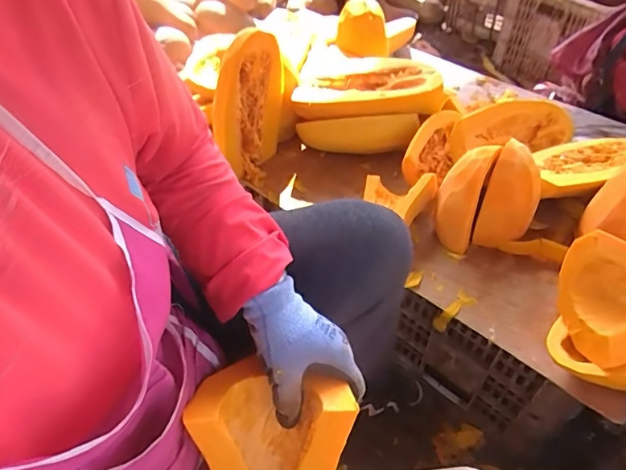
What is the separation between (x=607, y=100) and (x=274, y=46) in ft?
2.595

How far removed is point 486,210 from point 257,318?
0.411 m

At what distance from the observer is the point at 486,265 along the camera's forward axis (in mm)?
690

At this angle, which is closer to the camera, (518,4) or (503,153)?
(503,153)

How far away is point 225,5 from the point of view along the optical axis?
1.410m

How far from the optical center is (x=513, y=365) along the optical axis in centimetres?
64.0

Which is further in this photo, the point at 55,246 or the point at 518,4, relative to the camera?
the point at 518,4

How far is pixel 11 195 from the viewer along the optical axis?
0.728 feet

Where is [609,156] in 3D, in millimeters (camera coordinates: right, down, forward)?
(487, -129, 750)

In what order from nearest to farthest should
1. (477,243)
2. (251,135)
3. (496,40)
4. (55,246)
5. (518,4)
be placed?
(55,246) → (477,243) → (251,135) → (518,4) → (496,40)

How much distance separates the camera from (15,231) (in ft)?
0.735

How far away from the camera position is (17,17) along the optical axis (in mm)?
215

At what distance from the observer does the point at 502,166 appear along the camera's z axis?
0.630m

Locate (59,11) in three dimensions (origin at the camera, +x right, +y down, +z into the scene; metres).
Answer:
(-0.129, -0.114, 0.232)

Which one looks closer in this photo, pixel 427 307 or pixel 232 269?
pixel 232 269

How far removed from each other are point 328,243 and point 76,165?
0.283 m

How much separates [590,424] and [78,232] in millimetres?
875

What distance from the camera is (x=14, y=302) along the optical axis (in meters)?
0.228

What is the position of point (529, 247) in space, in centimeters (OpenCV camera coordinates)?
(32.7, 1.9, 68.9)

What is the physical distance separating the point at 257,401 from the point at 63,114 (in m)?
0.307

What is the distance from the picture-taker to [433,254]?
70.2 cm

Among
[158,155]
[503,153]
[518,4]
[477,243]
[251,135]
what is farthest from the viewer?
[518,4]

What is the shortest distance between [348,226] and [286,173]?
1.343 ft
